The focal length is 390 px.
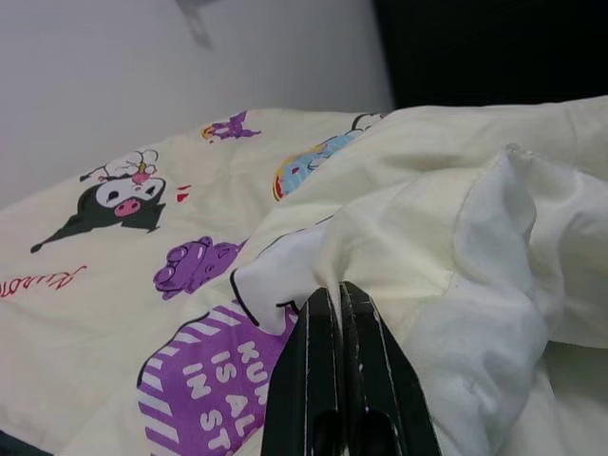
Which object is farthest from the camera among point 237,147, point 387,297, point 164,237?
point 237,147

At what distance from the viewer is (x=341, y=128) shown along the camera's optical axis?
1.870ft

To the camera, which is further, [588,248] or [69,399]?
[69,399]

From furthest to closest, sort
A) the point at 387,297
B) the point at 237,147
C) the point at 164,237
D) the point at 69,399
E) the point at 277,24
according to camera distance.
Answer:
the point at 277,24 > the point at 237,147 > the point at 164,237 > the point at 69,399 > the point at 387,297

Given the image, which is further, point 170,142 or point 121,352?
point 170,142

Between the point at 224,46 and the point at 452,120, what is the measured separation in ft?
2.503

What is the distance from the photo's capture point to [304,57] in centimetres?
94.2

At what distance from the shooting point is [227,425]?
17.9 cm

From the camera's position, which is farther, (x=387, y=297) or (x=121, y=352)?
(x=121, y=352)

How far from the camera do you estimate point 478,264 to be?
0.377 feet

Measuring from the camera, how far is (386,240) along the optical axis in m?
0.131

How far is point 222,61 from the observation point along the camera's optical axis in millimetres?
854

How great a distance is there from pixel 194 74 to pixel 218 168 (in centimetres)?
32.1

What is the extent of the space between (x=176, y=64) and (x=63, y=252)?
18.55 inches

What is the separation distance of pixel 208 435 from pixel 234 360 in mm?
34

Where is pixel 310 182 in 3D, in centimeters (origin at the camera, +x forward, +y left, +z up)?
(25.5, -0.2, 3.0)

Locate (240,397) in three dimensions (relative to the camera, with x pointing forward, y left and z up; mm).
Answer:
(184, 31, -80)

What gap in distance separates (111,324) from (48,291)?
0.475 feet

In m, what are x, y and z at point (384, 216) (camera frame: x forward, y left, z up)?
(0.137, -0.027, 0.005)

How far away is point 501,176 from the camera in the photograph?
127 millimetres

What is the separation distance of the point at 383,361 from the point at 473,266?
2.07 inches

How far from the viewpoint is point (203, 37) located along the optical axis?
2.722ft

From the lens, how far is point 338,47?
988mm
